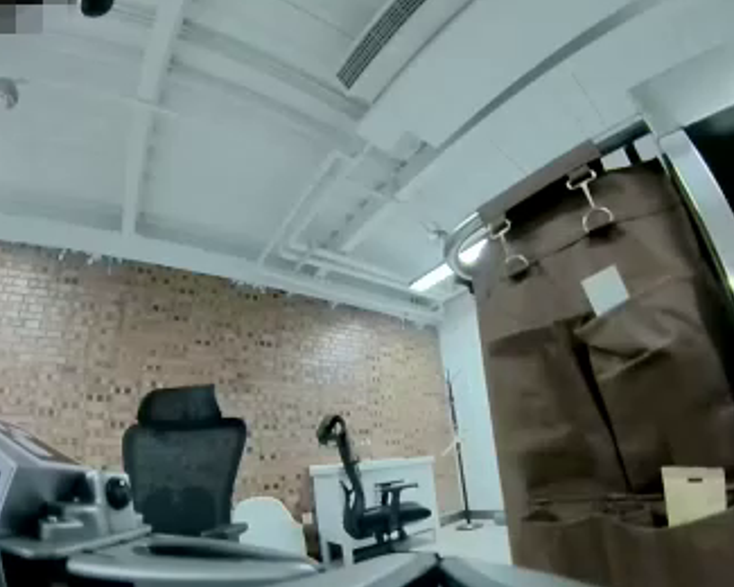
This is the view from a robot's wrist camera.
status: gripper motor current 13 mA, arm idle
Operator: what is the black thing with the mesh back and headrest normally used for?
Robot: it's an office chair, used for sitting at a desk.
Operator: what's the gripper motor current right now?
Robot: 13 mA
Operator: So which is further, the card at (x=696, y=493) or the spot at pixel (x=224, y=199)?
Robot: spot at pixel (x=224, y=199)
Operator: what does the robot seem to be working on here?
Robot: it seems to be putting cards into or taking them out of the pockets of a hanging fabric organizer.
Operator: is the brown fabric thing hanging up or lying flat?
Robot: hanging up
